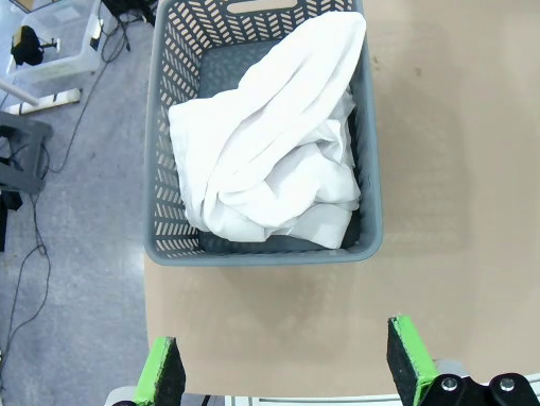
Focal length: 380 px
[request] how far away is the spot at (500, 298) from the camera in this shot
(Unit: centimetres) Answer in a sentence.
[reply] In this image, the depth of the spot at (500, 298) is roughly 40.8 centimetres.
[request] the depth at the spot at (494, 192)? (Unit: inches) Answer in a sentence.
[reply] Looking through the camera, the spot at (494, 192) is about 16.7 inches away.
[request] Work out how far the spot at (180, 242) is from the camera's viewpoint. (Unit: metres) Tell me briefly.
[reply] The spot at (180, 242) sits 0.430 metres from the camera.
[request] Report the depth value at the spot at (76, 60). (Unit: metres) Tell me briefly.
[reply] The spot at (76, 60) is at a depth of 1.491 metres.
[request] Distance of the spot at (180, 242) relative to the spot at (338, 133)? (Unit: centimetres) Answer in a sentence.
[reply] The vector from the spot at (338, 133) to the spot at (180, 242) has a length of 21.4 centimetres.
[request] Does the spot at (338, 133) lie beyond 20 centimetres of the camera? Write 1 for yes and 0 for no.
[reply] 1
